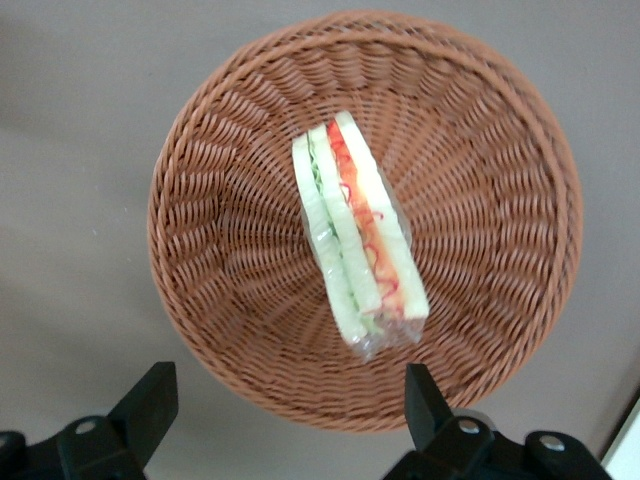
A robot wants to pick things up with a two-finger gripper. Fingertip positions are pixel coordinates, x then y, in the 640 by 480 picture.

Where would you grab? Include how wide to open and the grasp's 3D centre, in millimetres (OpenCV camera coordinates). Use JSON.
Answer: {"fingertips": [[311, 302], [432, 240]], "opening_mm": 76, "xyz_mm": [26, 15, 216]}

